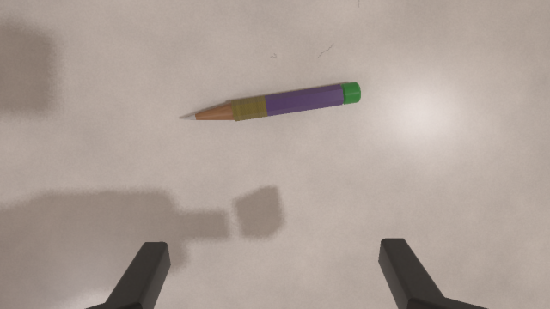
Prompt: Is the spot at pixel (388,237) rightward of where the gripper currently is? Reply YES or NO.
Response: YES

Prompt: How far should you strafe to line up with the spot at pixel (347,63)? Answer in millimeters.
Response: Right 37 millimeters

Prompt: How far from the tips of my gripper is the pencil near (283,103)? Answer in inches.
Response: 3.0 inches

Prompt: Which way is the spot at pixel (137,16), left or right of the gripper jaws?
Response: Left

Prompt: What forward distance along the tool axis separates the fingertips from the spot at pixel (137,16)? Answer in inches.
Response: 3.5 inches

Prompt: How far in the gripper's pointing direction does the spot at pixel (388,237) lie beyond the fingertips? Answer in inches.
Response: 2.5 inches

